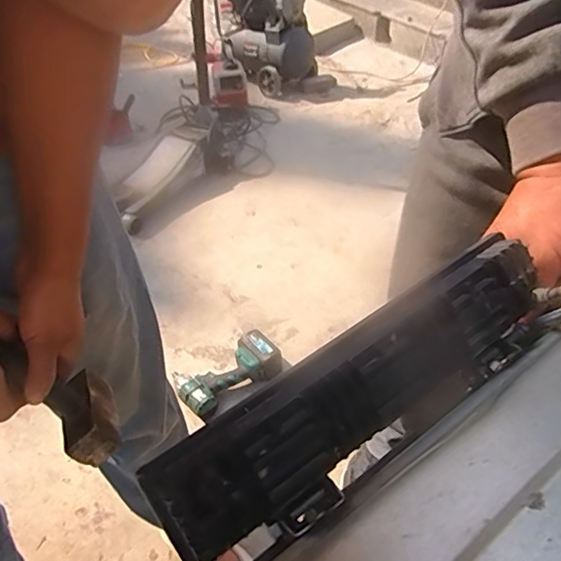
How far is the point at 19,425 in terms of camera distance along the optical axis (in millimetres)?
1135

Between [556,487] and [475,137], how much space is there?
449 mm

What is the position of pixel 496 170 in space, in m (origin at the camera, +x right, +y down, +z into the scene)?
(0.228, -0.115, 0.567)

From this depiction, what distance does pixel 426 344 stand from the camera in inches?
11.86

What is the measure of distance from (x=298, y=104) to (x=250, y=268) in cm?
131.8

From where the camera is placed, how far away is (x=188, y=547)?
0.24 metres

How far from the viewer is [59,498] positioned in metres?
1.01

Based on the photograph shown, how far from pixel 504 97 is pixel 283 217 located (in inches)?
54.24

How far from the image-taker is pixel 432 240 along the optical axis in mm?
649

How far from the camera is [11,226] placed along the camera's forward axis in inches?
17.80

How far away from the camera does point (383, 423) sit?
0.29m

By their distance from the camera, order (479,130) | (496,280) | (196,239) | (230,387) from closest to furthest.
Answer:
(496,280), (479,130), (230,387), (196,239)

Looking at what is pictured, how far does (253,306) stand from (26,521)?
2.495ft

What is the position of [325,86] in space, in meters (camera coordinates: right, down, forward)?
(0.227, -0.983, 2.726)

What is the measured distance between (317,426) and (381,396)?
0.136 feet

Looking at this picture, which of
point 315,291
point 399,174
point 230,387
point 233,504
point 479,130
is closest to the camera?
point 233,504

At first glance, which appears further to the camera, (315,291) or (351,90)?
(351,90)

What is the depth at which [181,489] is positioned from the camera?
0.23m

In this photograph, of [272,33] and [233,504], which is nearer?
[233,504]

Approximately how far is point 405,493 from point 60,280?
313mm

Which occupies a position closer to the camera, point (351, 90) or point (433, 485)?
point (433, 485)

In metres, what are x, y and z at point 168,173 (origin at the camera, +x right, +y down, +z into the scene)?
(-0.412, -0.385, 1.893)

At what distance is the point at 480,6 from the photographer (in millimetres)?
398
